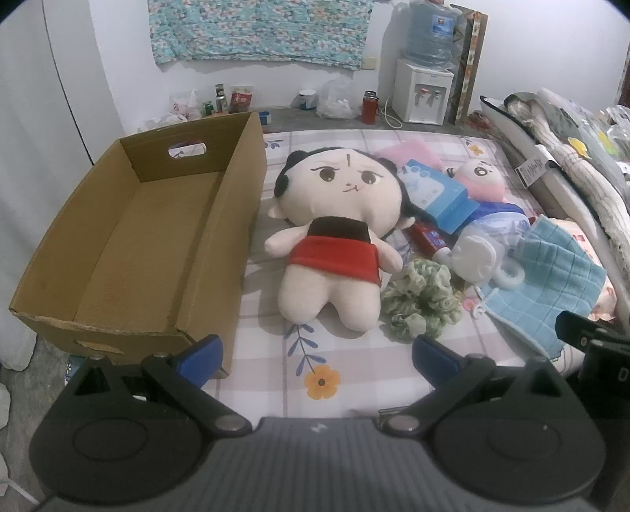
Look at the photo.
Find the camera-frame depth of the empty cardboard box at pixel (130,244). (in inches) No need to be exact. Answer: 15
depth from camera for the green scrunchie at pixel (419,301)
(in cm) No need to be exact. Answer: 29
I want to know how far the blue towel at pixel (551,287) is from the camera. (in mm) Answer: 297
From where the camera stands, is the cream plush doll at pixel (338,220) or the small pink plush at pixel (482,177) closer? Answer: cream plush doll
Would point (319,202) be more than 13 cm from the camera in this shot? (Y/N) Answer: Y
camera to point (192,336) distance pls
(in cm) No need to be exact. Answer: 21
